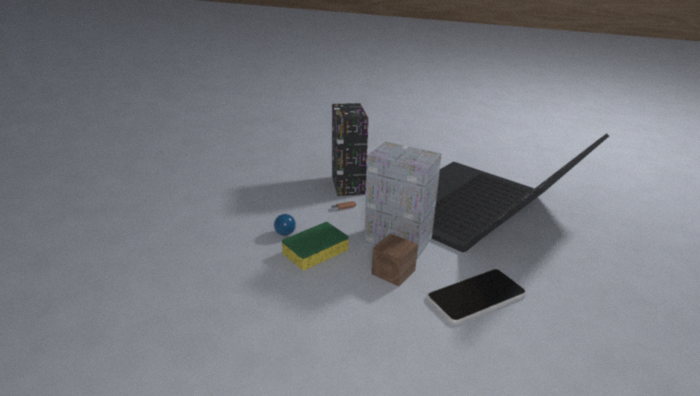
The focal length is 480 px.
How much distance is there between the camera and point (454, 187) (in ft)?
3.359

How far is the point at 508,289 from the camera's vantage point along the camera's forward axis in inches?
29.14

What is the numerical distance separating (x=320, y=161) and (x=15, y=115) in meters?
0.937

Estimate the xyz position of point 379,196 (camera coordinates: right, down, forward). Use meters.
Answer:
(0.049, -0.002, 0.801)

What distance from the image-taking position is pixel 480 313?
0.696 metres

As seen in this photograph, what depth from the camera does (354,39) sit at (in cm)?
247.4

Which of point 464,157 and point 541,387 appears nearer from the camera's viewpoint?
point 541,387

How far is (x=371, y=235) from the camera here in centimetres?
84.5

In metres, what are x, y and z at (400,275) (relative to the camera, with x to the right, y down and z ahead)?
(0.078, 0.119, 0.744)

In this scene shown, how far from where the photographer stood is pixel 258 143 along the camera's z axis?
1.244 meters

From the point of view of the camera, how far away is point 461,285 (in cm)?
74.5

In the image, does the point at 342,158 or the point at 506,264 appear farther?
the point at 342,158

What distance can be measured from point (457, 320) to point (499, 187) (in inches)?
16.96

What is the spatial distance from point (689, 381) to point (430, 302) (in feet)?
1.093

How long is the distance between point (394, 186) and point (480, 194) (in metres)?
0.296

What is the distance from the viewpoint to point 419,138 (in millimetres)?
1299

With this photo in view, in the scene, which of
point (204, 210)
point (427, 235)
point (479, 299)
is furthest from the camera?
point (204, 210)
